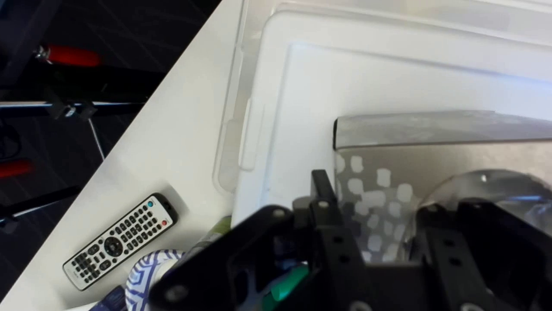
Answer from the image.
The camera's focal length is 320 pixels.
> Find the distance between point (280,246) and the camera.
11.9cm
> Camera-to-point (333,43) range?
23.7cm
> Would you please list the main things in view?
Remote control, clear plastic container, silvery box-like object, blue-and-white patterned item, white table, black gripper
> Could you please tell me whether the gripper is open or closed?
The gripper looks open, with a gap between its two black fingers.
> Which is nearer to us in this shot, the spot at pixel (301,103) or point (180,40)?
the spot at pixel (301,103)
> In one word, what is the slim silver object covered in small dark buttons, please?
Remote
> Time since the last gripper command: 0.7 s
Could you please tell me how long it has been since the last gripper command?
It has been 0.7 s since the last gripper command.
